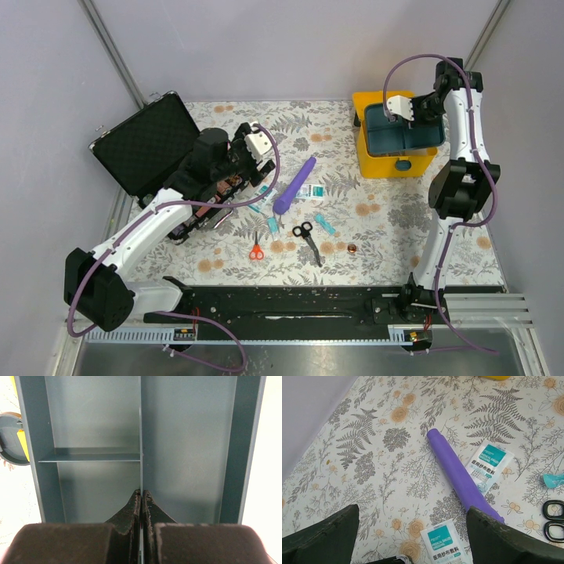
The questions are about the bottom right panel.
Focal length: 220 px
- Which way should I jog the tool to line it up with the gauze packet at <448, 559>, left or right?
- For the gauze packet at <448, 559>, it's right.
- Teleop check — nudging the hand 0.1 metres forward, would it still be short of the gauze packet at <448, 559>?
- no
